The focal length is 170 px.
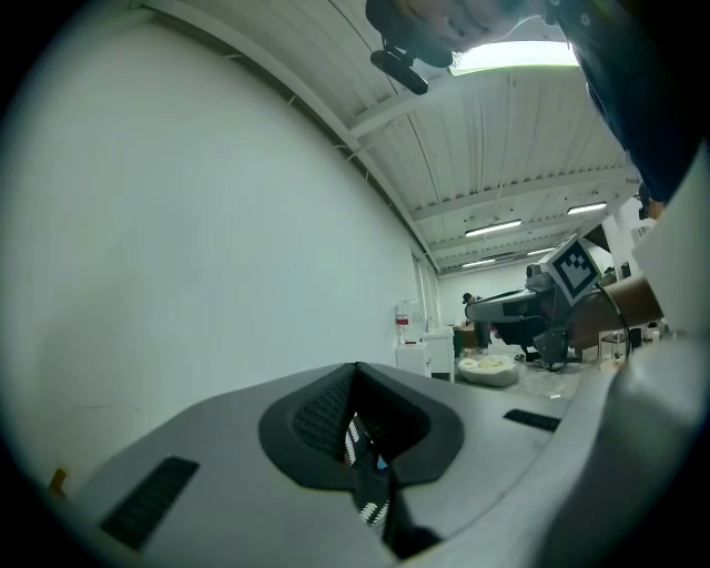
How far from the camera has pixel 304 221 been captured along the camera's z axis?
89.9 centimetres

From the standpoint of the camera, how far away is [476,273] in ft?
14.87

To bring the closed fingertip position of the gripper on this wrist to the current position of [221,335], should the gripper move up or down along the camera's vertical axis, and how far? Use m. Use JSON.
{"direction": "down", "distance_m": 0.136}

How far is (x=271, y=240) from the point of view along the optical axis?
70.8 centimetres

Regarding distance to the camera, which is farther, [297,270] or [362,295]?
[362,295]

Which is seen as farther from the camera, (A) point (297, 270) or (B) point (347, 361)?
(B) point (347, 361)

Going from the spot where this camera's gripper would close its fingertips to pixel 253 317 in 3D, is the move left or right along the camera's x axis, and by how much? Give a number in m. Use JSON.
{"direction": "left", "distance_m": 0.396}

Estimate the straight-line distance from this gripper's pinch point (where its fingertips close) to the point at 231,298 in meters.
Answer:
0.61

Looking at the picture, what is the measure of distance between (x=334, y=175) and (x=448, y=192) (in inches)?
73.35

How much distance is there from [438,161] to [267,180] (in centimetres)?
199.8

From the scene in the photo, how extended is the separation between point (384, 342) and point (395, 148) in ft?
6.69

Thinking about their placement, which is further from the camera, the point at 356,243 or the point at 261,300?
the point at 356,243

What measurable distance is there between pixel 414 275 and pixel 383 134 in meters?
1.95

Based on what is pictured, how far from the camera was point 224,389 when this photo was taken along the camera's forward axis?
17.01 inches

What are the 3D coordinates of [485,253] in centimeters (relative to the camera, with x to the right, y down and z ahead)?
(348.8, -72.5, 375.0)

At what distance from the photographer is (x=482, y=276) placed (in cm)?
444.1

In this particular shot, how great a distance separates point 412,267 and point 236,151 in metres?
2.44

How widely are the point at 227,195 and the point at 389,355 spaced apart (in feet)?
5.35

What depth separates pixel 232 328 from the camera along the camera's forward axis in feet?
1.68

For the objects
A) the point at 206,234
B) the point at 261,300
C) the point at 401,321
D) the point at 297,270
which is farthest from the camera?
the point at 401,321

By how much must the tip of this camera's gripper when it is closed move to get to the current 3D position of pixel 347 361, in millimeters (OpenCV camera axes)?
(-44, 447, 872)

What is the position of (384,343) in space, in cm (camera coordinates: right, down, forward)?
(27.1, 55.4, 141.4)

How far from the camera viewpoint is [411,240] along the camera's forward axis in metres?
2.89

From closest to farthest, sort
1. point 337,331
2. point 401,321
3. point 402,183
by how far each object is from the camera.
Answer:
point 337,331 < point 401,321 < point 402,183

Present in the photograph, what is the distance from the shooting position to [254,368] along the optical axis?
0.54 metres

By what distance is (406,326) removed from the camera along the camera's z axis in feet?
5.54

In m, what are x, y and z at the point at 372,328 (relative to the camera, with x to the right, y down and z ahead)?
(0.145, 0.378, 1.280)
